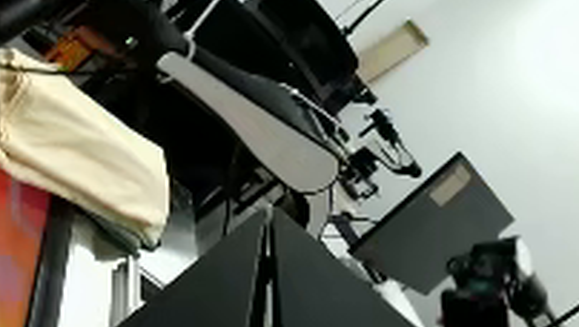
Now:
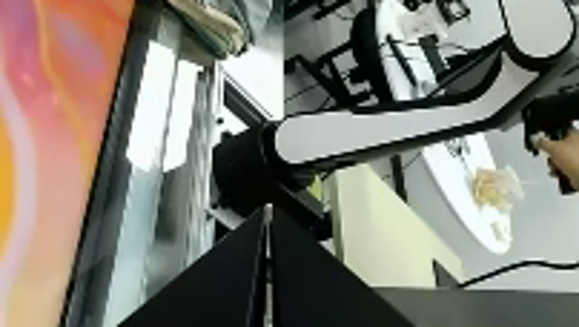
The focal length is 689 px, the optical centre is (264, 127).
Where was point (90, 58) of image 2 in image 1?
[6, 267]
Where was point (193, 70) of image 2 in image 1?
[108, 269]
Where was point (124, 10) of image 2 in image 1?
[38, 218]
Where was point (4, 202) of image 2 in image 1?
out of view
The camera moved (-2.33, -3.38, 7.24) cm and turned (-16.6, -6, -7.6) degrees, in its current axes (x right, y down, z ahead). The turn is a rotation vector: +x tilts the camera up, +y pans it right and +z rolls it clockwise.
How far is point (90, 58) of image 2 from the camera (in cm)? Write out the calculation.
Same point in image 1: (6, 267)
Lens distortion: small
Without the rotation = (6, 267) rotated by (16.6, 6, 7.6) degrees = (85, 35)
Shift in y = 35 - 58 = -23 px
Pixels from centre = 35 - 127 = -92 px
Depth = (focal length * move down - pixels from centre * move ahead) / shift = (689 * (-3.38) - (-92) * 7.24) / (-23) = (-2328.82 - (-666.08)) / (-23) = -1662.74 / (-23) = 72.3 cm
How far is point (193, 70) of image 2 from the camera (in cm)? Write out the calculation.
Same point in image 1: (108, 269)
Lens distortion: small
Without the rotation = (108, 269) rotated by (16.6, 6, 7.6) degrees = (180, 50)
Shift in y = 50 - 70 = -20 px
Pixels from centre = 50 - 127 = -77 px
Depth = (focal length * move down - pixels from centre * move ahead) / shift = (689 * (-3.38) - (-77) * 7.24) / (-20) = (-2328.82 - (-557.48)) / (-20) = -1771.34 / (-20) = 88.6 cm
